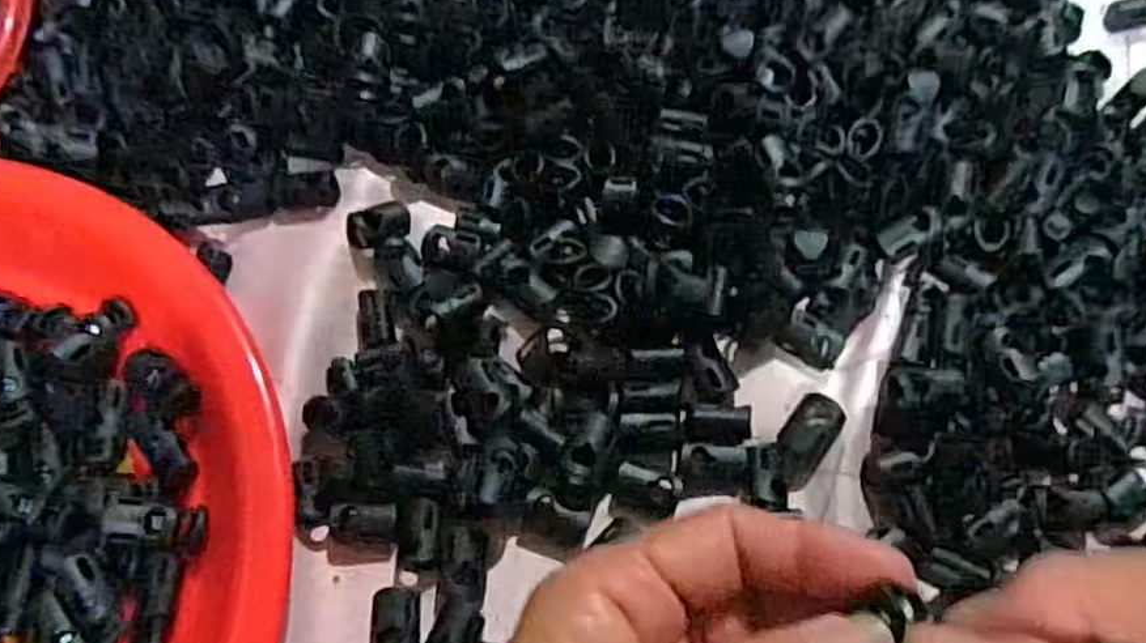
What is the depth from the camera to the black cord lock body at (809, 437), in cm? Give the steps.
Edge pixels: (835, 400), (781, 482)
Physical span parallel to the image plane ≈ 3.0 cm
Span in pixels = √((835 − 781)² + (482 − 400)²) = 98 px
Focal length ≈ 850 px
Depth = focal length × physical span ÷ span in pixels = 850 × 3.0 ÷ 98 = 26.0 cm
